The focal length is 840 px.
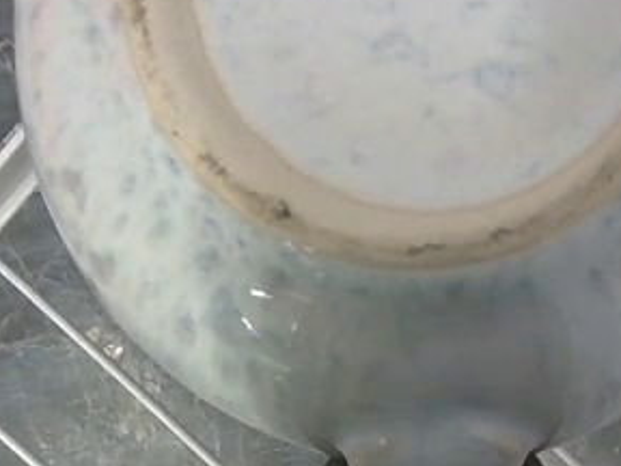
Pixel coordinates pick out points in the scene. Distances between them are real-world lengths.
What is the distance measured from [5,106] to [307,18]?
0.564ft

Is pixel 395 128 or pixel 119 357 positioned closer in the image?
pixel 395 128

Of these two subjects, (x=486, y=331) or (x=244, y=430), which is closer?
(x=486, y=331)

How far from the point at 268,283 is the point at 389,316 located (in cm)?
1.1

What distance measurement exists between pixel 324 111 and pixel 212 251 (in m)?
0.016

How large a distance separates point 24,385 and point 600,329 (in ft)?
0.612

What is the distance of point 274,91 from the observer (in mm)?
71

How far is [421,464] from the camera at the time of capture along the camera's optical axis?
78mm

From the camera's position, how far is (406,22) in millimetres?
70

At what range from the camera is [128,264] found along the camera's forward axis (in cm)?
8.0

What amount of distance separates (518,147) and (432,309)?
15mm

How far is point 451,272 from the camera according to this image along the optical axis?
70 millimetres

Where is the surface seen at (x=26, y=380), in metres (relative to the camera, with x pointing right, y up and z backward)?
(-0.072, -0.039, -0.227)

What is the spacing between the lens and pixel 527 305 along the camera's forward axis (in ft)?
0.233

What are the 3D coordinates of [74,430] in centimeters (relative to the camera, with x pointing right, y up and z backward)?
(-6.1, -5.2, -22.6)

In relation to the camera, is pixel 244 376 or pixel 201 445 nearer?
pixel 244 376

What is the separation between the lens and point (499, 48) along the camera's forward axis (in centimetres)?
6.9

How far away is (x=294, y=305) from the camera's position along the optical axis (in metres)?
0.074

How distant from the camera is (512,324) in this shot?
7.2cm

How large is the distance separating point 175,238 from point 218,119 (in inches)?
0.46

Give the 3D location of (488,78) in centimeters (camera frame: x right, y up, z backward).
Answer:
(1.5, 1.2, -6.9)
